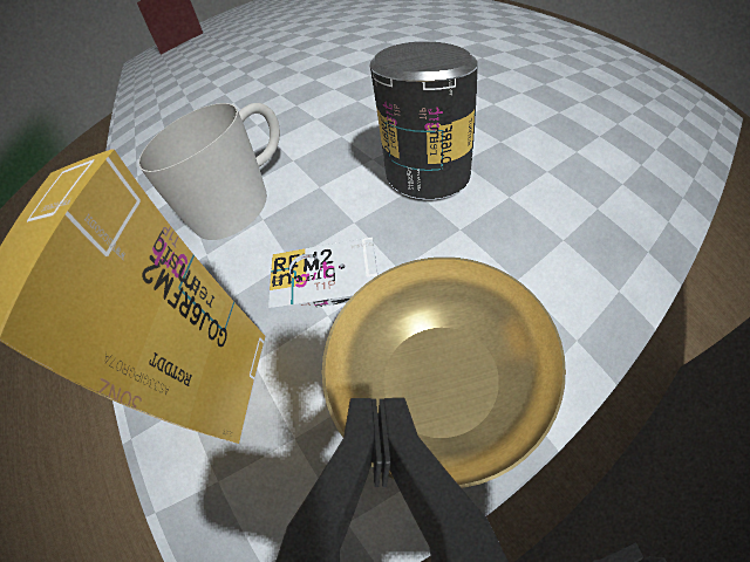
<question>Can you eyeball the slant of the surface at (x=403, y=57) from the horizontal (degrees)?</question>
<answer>0 deg.</answer>
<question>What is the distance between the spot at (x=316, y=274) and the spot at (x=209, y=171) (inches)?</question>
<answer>4 inches.</answer>
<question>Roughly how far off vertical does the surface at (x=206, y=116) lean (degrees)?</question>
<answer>1 deg.</answer>
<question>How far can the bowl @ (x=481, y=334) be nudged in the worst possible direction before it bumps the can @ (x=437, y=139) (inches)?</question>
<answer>3 inches.</answer>
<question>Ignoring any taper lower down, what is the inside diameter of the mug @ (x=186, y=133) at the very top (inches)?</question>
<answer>4 inches.</answer>
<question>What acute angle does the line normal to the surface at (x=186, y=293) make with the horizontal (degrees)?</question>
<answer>0 deg.</answer>
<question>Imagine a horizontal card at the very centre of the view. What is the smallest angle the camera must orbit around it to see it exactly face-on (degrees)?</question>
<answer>34 deg.</answer>
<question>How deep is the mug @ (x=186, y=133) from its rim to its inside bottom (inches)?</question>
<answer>3 inches.</answer>
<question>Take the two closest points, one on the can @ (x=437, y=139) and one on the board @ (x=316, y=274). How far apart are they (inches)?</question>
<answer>2 inches.</answer>
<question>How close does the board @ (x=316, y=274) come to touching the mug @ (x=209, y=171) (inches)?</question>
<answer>2 inches.</answer>
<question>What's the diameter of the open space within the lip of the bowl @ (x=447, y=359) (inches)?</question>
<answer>5 inches.</answer>
